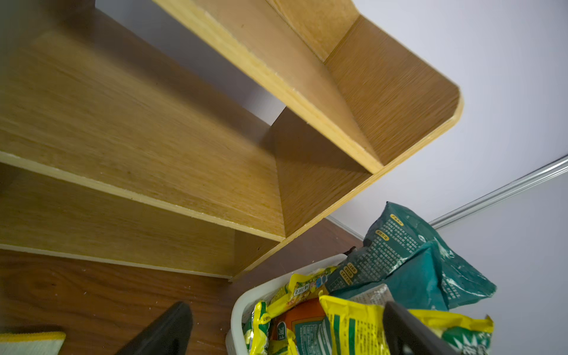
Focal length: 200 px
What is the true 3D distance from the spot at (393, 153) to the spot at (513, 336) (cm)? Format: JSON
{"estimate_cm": 80.7}
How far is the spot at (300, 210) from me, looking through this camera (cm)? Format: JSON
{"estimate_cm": 27.2}
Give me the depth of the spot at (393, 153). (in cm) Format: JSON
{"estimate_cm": 18.4}
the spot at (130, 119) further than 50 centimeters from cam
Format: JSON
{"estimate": false}
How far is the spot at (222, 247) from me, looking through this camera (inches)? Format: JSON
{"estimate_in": 15.0}
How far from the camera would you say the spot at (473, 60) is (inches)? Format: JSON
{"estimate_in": 17.5}
